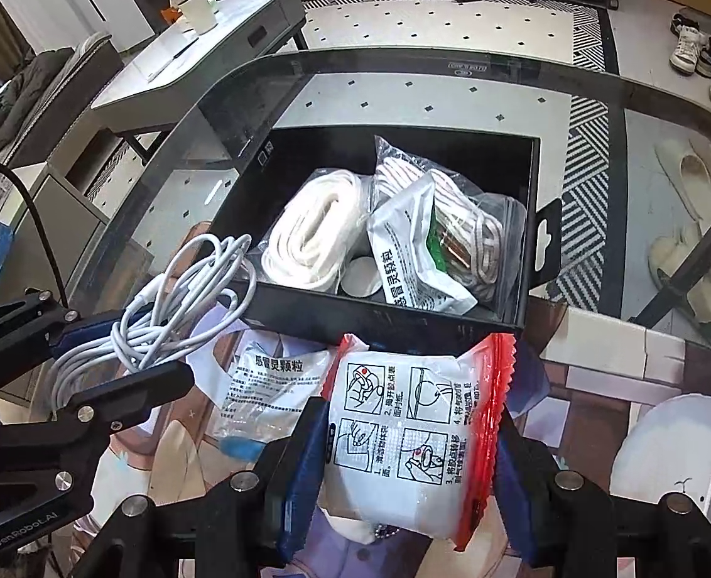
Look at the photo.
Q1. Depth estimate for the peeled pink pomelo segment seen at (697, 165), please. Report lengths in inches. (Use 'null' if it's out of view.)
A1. null

Q2. How far does the red-edged white packet lie from the point of view of this shot, in inches? (Use 'null' if it's out of view.)
A2. 3.7

Q3. For this image, determine the depth of the spot at (488, 393). Report lengths in inches.
A3. 3.8

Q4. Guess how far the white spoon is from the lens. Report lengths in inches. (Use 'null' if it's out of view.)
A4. null

Q5. Locate the black box with one point. (Use 'null' if it's out of view.)
A5. (424, 318)

